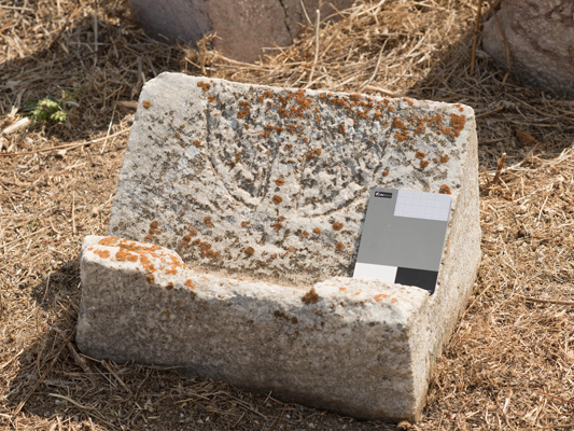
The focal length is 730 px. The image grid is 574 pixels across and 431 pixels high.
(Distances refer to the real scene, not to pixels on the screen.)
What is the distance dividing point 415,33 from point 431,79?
0.46m

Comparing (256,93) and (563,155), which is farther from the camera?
(563,155)

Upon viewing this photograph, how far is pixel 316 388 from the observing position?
260cm

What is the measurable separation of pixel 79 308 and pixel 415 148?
58.7 inches

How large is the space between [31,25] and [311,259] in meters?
3.43

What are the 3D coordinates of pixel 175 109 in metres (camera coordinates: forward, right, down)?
(2.95, -0.45, -0.43)

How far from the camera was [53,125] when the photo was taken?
441 centimetres

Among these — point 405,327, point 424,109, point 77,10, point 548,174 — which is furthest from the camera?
point 77,10

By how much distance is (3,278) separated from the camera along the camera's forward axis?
3.38 m

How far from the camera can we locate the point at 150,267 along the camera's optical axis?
260cm

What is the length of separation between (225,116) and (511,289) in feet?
4.70

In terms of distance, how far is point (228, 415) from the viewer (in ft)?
8.68

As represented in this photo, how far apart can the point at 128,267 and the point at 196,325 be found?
32 cm

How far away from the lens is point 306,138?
2841 millimetres

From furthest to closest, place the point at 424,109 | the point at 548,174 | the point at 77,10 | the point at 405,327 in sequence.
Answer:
the point at 77,10 → the point at 548,174 → the point at 424,109 → the point at 405,327

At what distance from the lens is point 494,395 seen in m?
2.68

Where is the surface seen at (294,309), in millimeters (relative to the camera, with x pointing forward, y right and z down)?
(2471, 26, 321)

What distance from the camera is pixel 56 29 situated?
16.6 ft

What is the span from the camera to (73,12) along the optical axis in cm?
512

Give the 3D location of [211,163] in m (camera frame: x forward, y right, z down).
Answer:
(2.89, -0.30, -0.21)

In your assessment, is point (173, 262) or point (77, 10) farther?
point (77, 10)

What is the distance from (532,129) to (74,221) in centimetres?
253

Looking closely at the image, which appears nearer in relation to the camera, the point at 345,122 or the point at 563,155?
the point at 345,122
